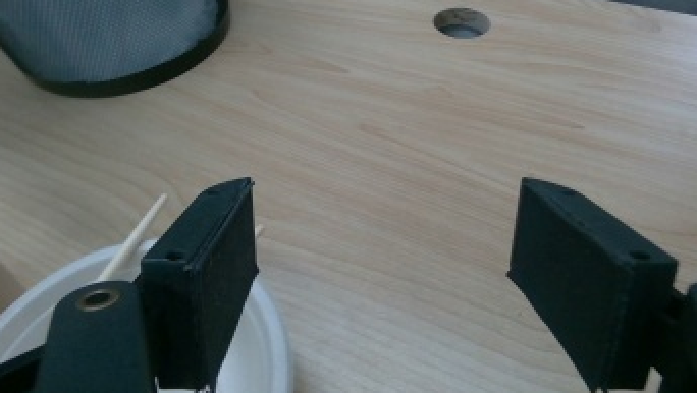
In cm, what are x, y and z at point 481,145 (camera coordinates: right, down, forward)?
(9.0, -3.5, 29.8)

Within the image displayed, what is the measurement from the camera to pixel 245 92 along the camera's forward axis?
0.342 m

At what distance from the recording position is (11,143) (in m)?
0.319

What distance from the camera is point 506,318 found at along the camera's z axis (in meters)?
0.227

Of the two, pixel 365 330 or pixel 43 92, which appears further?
pixel 43 92

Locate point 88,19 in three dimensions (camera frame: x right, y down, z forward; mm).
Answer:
(-180, -123, 300)

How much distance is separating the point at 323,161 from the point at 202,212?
0.213m

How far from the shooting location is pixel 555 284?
0.283ft

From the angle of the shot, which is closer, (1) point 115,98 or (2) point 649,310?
(2) point 649,310

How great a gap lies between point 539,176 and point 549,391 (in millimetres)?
130

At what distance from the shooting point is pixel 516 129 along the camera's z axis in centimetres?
30.6

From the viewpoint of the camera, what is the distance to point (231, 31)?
1.295ft

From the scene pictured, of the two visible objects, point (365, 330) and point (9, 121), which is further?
point (9, 121)

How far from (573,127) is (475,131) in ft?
0.222

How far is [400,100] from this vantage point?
328 millimetres

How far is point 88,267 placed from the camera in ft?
0.662

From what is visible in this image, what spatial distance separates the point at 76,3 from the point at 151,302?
30.5 centimetres
